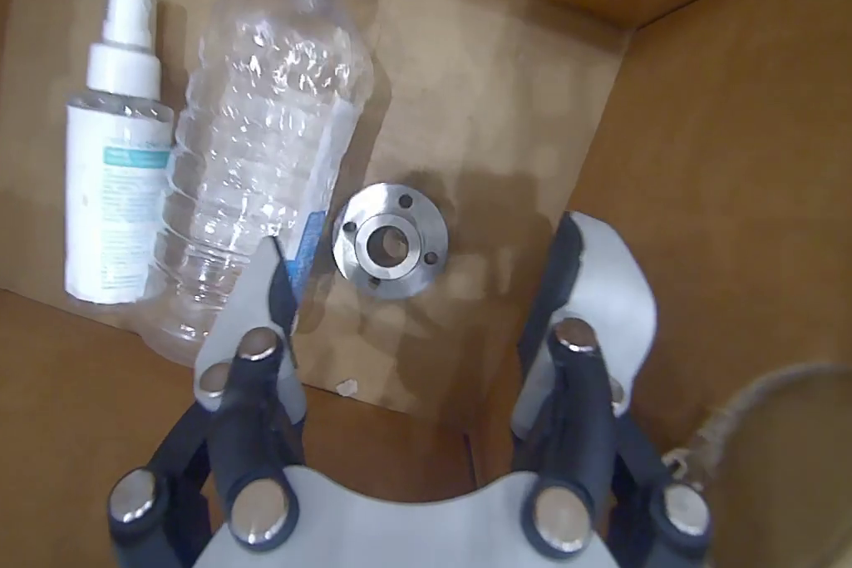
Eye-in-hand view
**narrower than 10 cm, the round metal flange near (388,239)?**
Yes

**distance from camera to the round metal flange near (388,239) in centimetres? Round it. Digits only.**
20

